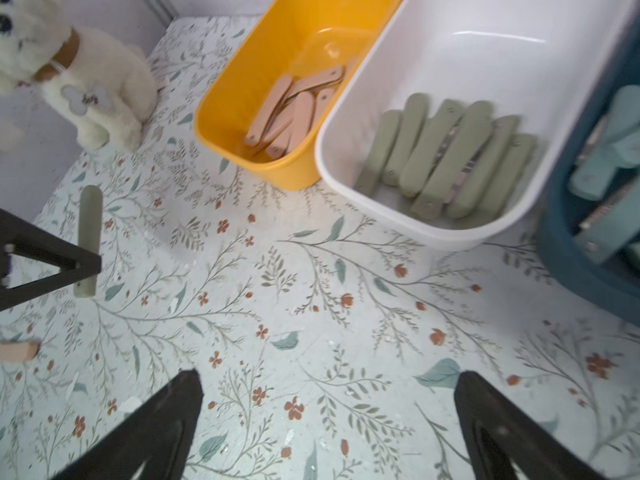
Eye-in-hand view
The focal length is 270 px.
Question: Which is closest to the camera between the spot at [421, 405] and the spot at [129, 254]?
Answer: The spot at [421, 405].

Question: Next: depth of the spot at [311, 197] minus depth of the spot at [401, 407].
Answer: Approximately 9.2 centimetres.

Question: I want to know how far the spot at [401, 407] is from the spot at [335, 371].
Answer: Approximately 5.7 centimetres.

Question: I want to know how far the spot at [129, 137] is from the camera.
Answer: Approximately 43.2 centimetres.

